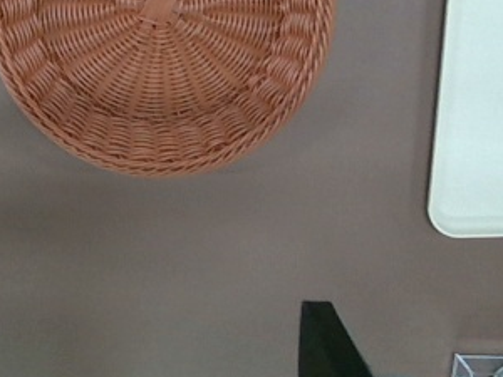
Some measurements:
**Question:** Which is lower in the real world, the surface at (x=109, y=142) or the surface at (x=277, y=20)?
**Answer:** surface at (x=277, y=20)

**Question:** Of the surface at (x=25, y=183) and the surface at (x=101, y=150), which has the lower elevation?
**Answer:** surface at (x=25, y=183)

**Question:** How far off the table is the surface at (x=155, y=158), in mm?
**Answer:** 44

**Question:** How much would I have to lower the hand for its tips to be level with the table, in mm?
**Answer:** 456

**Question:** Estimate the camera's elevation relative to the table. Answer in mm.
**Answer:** 604

